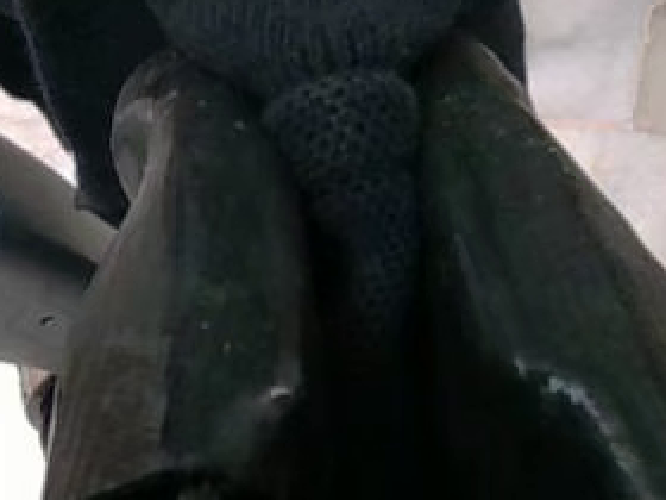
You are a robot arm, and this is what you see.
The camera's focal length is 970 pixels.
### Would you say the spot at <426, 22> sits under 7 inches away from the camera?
Yes.

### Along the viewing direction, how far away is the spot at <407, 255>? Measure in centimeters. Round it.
7 centimeters.

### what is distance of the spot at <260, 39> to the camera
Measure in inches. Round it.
3 inches.

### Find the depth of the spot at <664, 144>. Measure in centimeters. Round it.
96 centimeters.

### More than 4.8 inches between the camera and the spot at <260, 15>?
No.

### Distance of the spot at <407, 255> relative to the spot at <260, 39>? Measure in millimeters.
20 millimeters.

